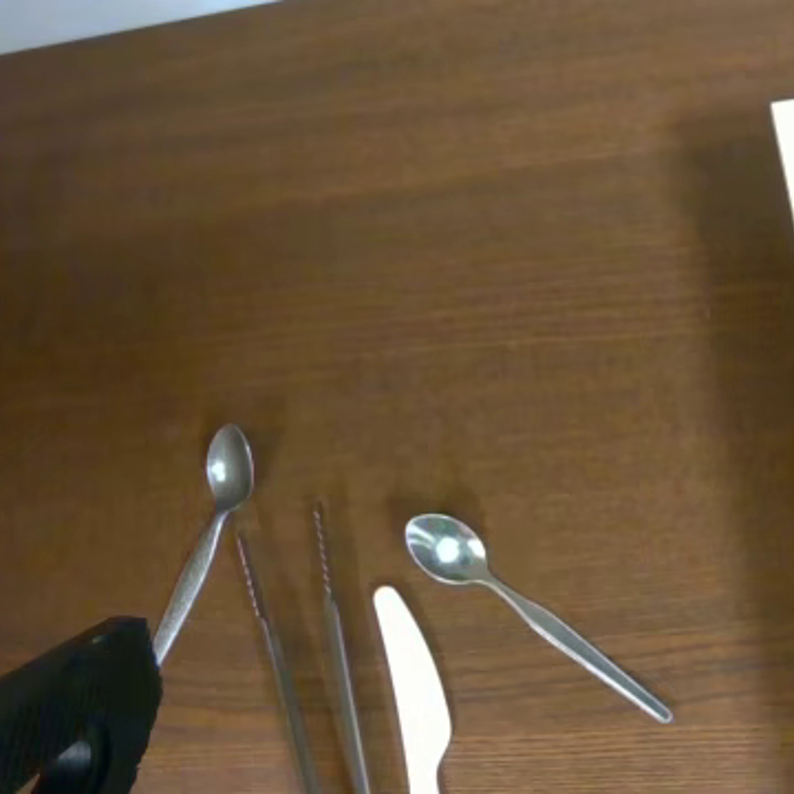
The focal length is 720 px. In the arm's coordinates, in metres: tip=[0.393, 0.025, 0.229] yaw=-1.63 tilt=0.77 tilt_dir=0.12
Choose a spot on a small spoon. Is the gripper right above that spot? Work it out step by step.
Small spoon: pixel (442, 541)
Where the gripper would land: (589, 629)
Error right in the picture ≈ -0.066 m
Error up in the picture ≈ 0.038 m
Picture right, in the arm's axes = (cos(yaw), sin(yaw)) = (cos(-1.63), sin(-1.63)) = (-0.059, -0.998)
Picture up, in the arm's axes = (-sin(yaw), cos(yaw)) = (0.998, -0.059)
Move = error right × picture right + error up × picture up = -0.066 × (-0.059, -0.998) + 0.038 × (0.998, -0.059) = (0.042, 0.064) m
Goal = tip + move = (0.393, 0.025) + (0.042, 0.064) = (0.435, 0.089) m
Length of the move = √(0.042² + 0.064²) = 0.077 m
Lined up (within 0.02 m)? 0.077 ≥ 0.02, so no
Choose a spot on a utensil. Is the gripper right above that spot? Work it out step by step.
Utensil: pixel (417, 687)
Where the gripper would land: (589, 629)
Error right in the picture ≈ -0.078 m
Error up in the picture ≈ -0.026 m
Picture right, in the arm's axes = (cos(yaw), sin(yaw)) = (cos(-1.63), sin(-1.63)) = (-0.059, -0.998)
Picture up, in the arm's axes = (-sin(yaw), cos(yaw)) = (0.998, -0.059)
Move = error right × picture right + error up × picture up = -0.078 × (-0.059, -0.998) + (-0.026) × (0.998, -0.059) = (-0.021, 0.079) m
Goal = tip + move = (0.393, 0.025) + (-0.021, 0.079) = (0.372, 0.104) m
Length of the move = √((-0.021)² + 0.079²) = 0.082 m
Lined up (within 0.02 m)? 0.082 ≥ 0.02, so no
